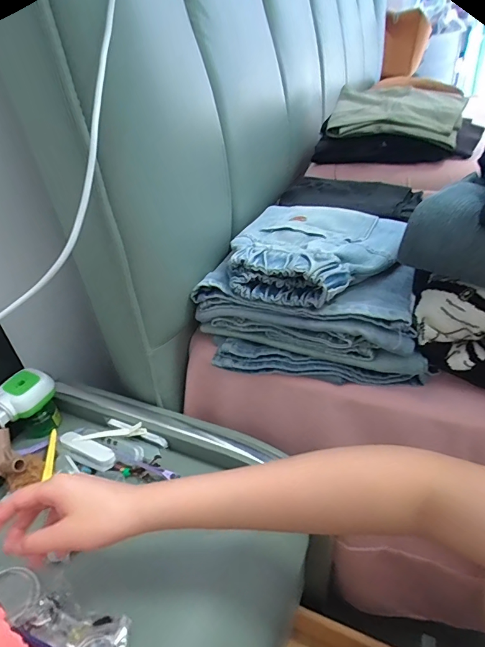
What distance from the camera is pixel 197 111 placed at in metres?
0.481

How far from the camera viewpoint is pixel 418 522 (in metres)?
0.277

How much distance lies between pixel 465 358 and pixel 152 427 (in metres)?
0.363

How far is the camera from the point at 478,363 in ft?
1.313

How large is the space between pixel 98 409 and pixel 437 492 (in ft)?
1.394

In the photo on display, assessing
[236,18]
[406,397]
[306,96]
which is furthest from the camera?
[306,96]

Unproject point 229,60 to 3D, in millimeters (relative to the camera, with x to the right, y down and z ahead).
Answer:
(-23, -446, 683)

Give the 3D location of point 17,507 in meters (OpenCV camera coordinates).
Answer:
(-0.186, 0.152, 0.334)

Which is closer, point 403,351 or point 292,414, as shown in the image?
point 403,351

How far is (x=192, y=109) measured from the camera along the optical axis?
480 mm

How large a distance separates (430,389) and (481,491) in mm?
169

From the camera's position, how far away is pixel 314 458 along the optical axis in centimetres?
30.8

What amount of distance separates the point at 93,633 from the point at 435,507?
0.987 ft

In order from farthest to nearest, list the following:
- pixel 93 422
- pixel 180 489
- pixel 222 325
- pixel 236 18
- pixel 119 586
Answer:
1. pixel 236 18
2. pixel 93 422
3. pixel 222 325
4. pixel 119 586
5. pixel 180 489

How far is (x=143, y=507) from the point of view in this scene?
312 mm

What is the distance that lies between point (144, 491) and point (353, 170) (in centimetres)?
66.8

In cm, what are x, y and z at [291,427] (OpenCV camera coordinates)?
(6.1, 12.8, 49.6)

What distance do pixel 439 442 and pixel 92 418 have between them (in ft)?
1.407

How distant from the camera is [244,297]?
0.443 meters

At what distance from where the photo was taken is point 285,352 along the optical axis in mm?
463

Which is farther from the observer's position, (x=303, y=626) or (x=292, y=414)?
(x=303, y=626)

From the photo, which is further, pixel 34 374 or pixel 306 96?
pixel 306 96

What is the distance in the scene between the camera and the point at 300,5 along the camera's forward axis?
0.815 metres
